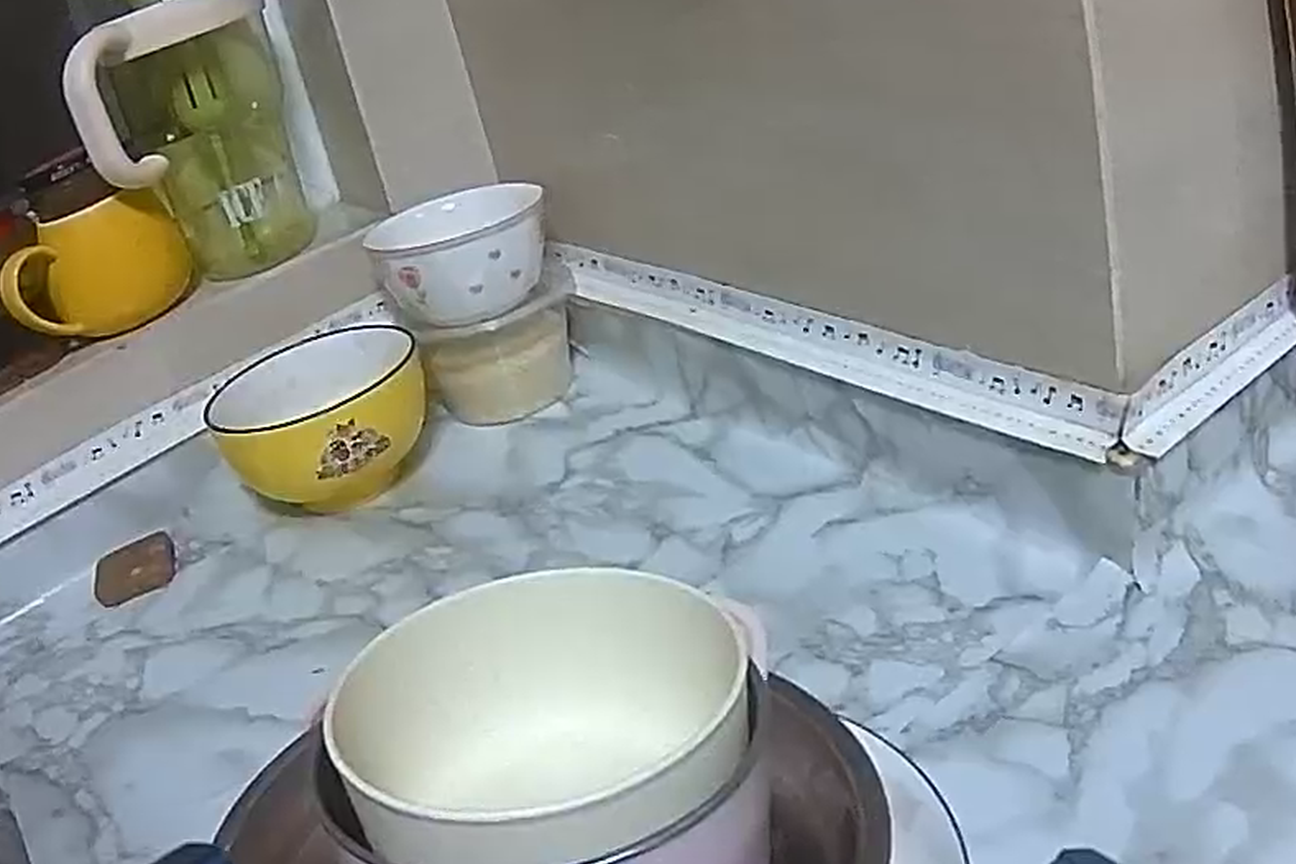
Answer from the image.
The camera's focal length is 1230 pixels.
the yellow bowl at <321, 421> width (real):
11.9cm
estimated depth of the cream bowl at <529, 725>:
37.0cm
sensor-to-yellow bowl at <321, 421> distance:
63.5cm
